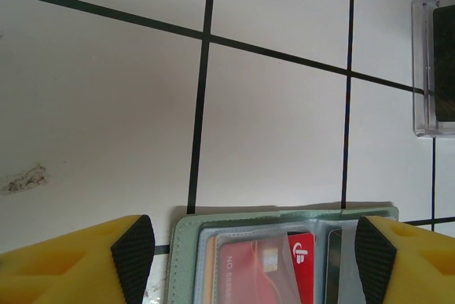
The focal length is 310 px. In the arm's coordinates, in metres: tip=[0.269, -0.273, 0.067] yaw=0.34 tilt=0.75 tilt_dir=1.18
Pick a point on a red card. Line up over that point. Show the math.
Red card: at (266, 269)
Spot straight below the gripper: (185, 198)
Offset right in the picture ≈ 0.039 m
Offset up in the picture ≈ -0.037 m
Picture right, in the arm's axes = (cos(yaw), sin(yaw)) = (cos(0.34), sin(0.34)) = (0.943, 0.333)
Picture up, in the arm's axes = (-sin(yaw), cos(yaw)) = (-0.333, 0.943)
Move = offset right · picture right + offset up · picture up = 0.039 · (0.943, 0.333) + (-0.037) · (-0.333, 0.943) = (0.049, -0.022) m
New position = tip + move = (0.269, -0.273) + (0.049, -0.022) = (0.318, -0.295) m
Distance to move = √(0.049² + (-0.022)²) = 0.054 m
Lined up to begin with (within 0.02 m)? 0.054 ≥ 0.02, so no
